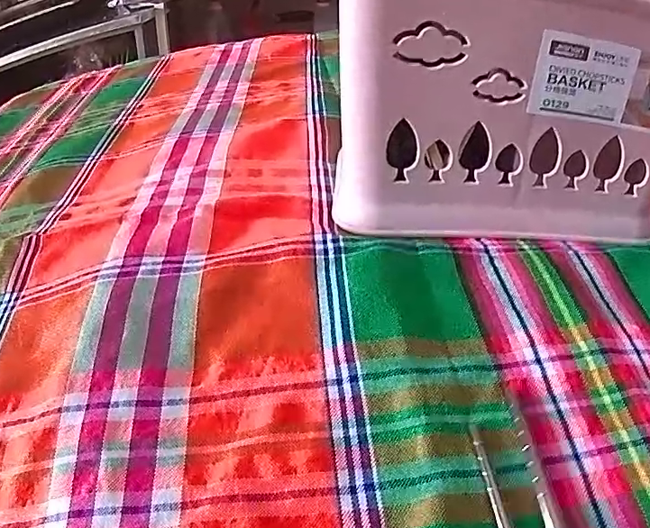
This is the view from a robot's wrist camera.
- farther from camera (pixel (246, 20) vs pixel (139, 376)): Pixel (246, 20)
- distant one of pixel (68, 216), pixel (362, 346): Pixel (68, 216)
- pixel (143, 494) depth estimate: 13 cm
